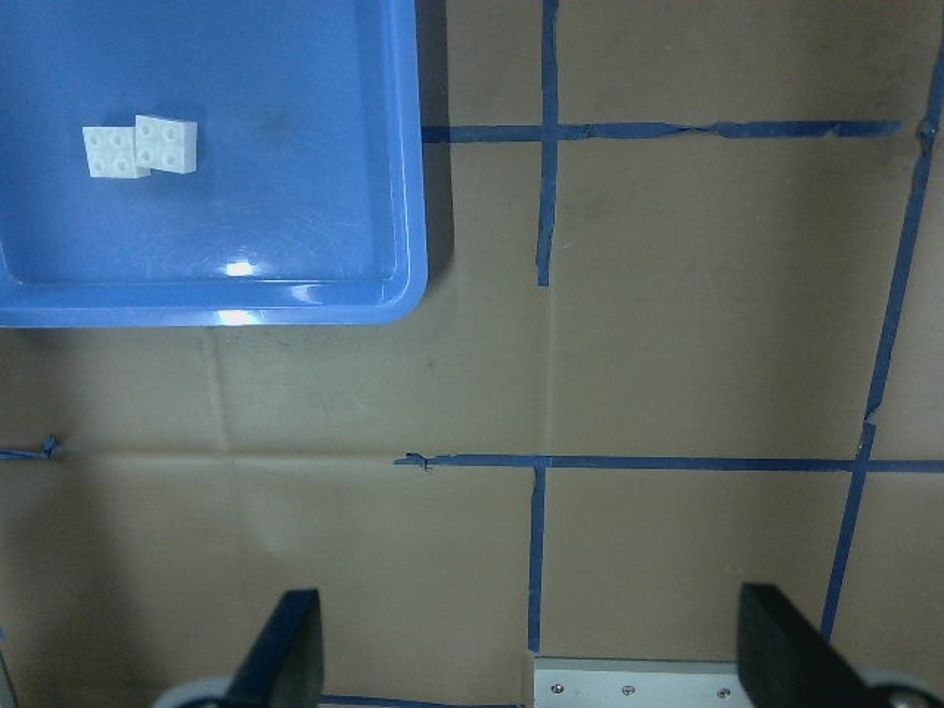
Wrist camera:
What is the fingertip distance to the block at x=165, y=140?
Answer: Roughly 40.1 cm.
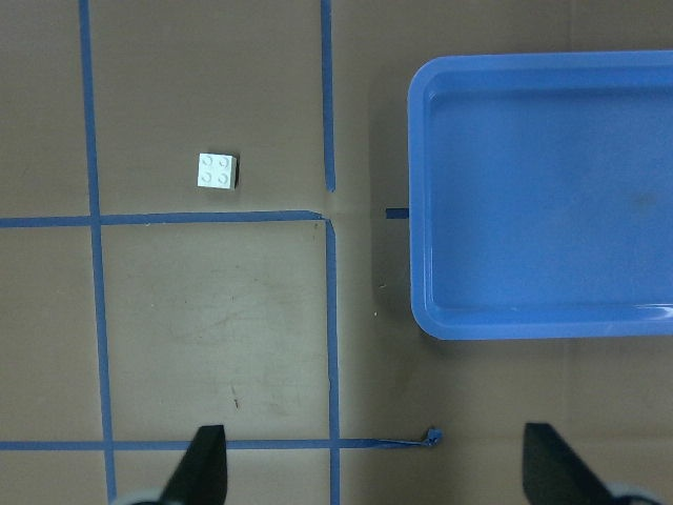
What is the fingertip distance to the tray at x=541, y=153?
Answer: Roughly 40.4 cm.
